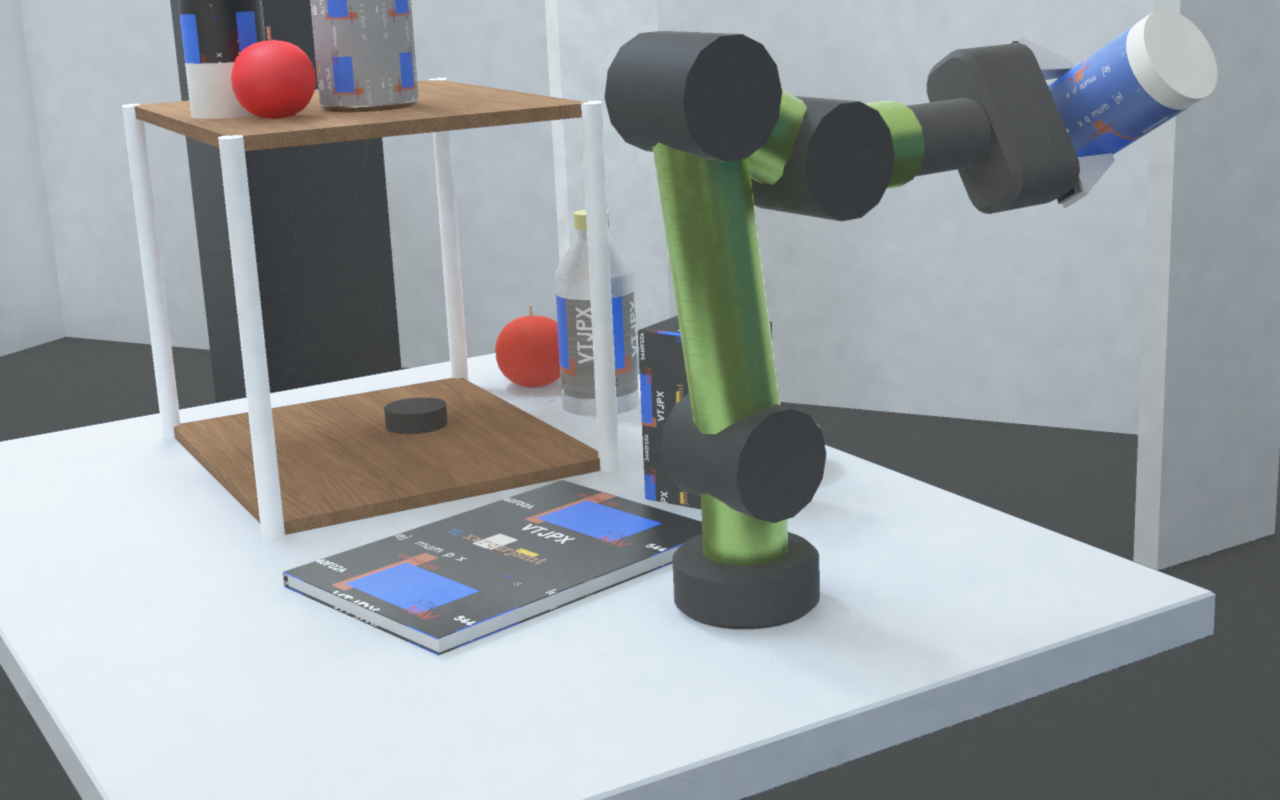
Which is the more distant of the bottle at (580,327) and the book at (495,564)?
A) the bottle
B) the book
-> A)
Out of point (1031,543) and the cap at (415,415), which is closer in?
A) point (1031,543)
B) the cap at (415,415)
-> A)
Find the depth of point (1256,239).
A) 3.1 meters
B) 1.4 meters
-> A)
